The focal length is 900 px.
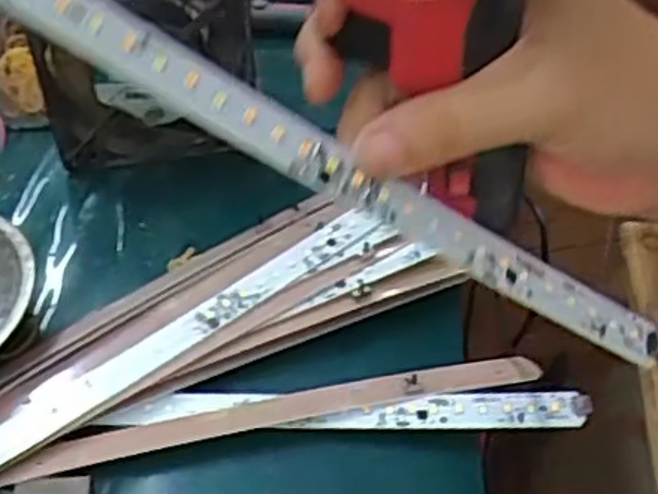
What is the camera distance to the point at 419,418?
40.1 cm

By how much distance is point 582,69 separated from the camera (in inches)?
10.27

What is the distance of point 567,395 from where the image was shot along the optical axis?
0.401 metres

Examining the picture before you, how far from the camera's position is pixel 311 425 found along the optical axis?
0.401 metres

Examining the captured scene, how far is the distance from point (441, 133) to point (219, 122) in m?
0.066

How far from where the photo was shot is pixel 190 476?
393mm

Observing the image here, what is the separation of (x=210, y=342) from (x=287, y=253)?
0.063 metres

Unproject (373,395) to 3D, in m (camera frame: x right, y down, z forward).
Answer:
(0.019, 0.067, 0.408)

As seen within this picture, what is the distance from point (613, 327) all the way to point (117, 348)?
22.0cm

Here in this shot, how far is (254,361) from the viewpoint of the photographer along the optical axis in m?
0.426

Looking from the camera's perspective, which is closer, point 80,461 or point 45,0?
point 45,0

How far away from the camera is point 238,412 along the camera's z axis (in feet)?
1.322

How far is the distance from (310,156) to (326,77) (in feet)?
0.110

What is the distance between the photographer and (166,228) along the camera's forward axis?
498 mm

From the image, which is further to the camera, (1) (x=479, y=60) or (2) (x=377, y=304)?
(2) (x=377, y=304)

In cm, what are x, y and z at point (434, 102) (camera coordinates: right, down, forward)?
(3.1, -4.2, 26.8)

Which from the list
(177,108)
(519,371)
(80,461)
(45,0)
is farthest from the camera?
(519,371)

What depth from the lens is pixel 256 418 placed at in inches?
15.76

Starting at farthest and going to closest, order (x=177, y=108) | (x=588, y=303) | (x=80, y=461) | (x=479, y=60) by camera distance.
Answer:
(x=80, y=461)
(x=588, y=303)
(x=479, y=60)
(x=177, y=108)

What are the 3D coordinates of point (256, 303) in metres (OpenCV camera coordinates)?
(-0.035, 0.027, 0.434)

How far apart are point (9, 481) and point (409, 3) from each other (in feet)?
0.854

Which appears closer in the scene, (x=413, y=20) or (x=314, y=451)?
(x=413, y=20)

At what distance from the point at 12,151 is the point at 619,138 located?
0.398 m
